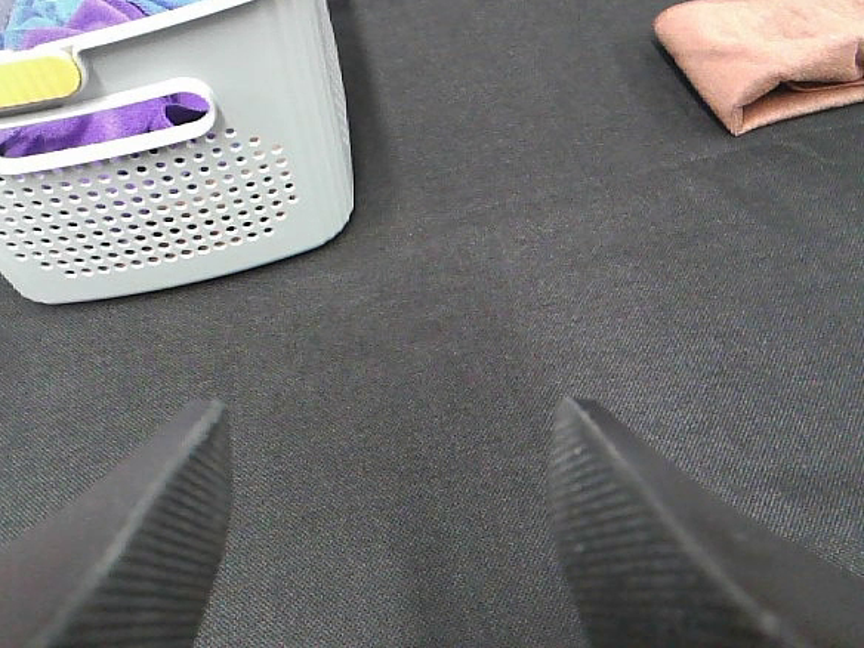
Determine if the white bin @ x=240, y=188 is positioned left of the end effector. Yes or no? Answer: Yes
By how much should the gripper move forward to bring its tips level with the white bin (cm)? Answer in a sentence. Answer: Only counting the approach direction, the white bin is forward of the fingertip plane by 31.0 cm.
